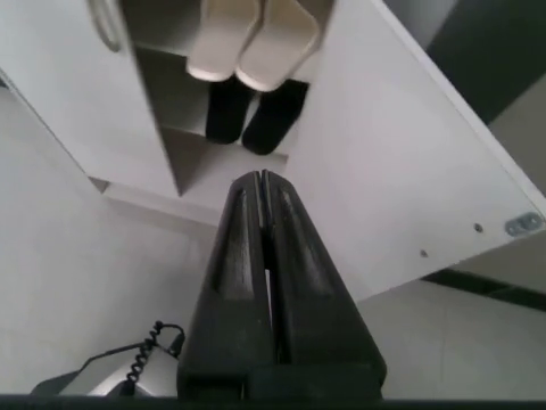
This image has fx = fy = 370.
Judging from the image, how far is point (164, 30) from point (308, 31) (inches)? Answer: ~9.4 inches
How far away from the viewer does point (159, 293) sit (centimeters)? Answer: ~103.3 centimeters
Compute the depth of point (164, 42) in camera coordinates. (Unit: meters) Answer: ~0.586 meters
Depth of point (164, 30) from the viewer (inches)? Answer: ~23.5 inches
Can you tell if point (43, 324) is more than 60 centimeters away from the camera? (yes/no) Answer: Yes
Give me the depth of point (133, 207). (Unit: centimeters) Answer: ~108.2 centimeters
